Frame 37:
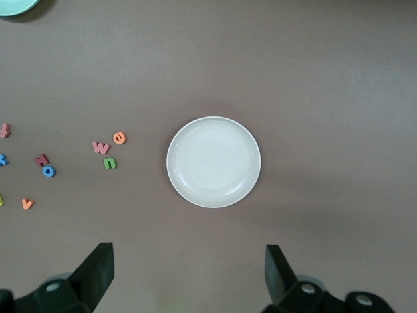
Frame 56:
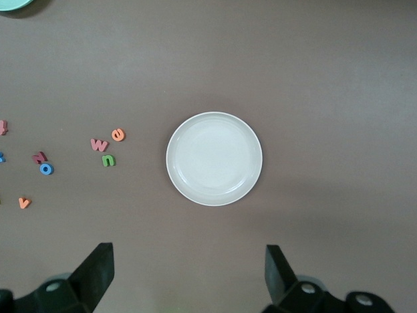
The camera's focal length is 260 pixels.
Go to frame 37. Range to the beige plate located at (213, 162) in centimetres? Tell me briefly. It's about 56.5 centimetres away.
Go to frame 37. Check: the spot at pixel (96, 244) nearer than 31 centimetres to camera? no
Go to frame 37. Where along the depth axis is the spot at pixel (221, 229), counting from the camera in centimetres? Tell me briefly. About 60.1 centimetres from the camera.
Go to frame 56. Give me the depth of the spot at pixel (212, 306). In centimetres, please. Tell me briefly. Its depth is about 62.4 centimetres.
